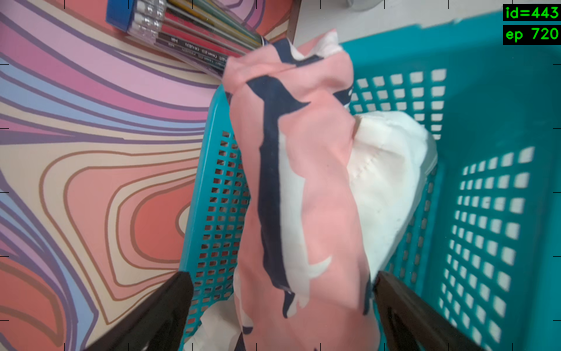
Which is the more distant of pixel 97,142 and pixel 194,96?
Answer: pixel 194,96
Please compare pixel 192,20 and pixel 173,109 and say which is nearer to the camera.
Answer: pixel 192,20
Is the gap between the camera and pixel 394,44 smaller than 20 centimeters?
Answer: yes
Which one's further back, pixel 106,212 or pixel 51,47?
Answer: pixel 106,212
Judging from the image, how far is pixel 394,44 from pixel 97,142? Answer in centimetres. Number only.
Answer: 25.5
